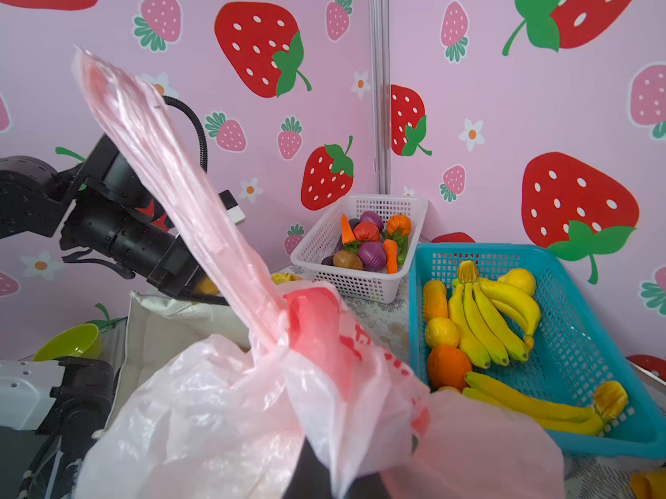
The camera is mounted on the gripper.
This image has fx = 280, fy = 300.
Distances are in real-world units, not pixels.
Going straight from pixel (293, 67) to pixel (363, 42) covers 20.0 cm.
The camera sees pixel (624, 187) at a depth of 40.7 cm.
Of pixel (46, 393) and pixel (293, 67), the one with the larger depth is pixel (293, 67).
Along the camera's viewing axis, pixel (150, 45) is 51.1 cm out.
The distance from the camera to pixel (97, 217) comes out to 31.3 cm.
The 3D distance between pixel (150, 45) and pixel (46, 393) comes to 54.3 cm.
